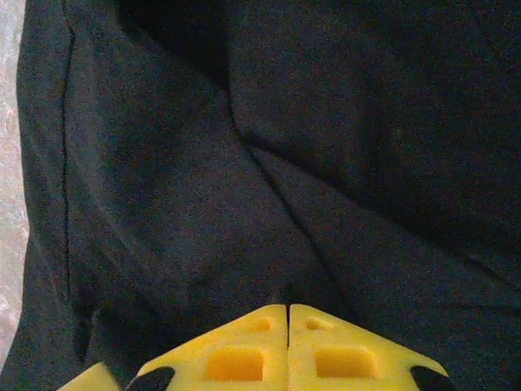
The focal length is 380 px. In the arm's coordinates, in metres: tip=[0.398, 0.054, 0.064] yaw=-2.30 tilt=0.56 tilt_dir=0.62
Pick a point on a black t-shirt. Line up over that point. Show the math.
Black t-shirt: pixel (352, 133)
Spot straight below the gripper: (346, 262)
Offset right in the picture ≈ -0.002 m
Offset up in the picture ≈ 0.040 m
Picture right, in the arm's axes = (cos(yaw), sin(yaw)) = (cos(-2.30), sin(-2.30)) = (-0.666, -0.746)
Picture up, in the arm's axes = (-sin(yaw), cos(yaw)) = (0.746, -0.666)
Move = offset right * picture right + offset up * picture up = -0.002 * (-0.666, -0.746) + 0.040 * (0.746, -0.666) = (0.031, -0.025) m
Goal = tip + move = (0.398, 0.054) + (0.031, -0.025) = (0.429, 0.029) m
Distance to move = sqrt(0.031^2 + (-0.025)^2) = 0.040 m
Lined up already (within 0.02 m)? 0.040 >= 0.02, so no
